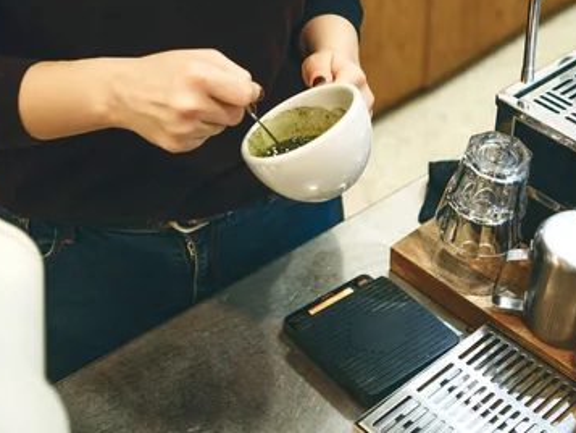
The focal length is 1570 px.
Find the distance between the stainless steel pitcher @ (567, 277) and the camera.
about 141.8 cm
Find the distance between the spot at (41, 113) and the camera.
about 138.2 cm
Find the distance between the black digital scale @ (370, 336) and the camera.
about 150.4 cm
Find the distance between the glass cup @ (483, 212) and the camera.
about 153.3 cm
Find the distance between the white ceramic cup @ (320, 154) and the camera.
about 134.8 cm
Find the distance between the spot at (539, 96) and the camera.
about 157.0 cm
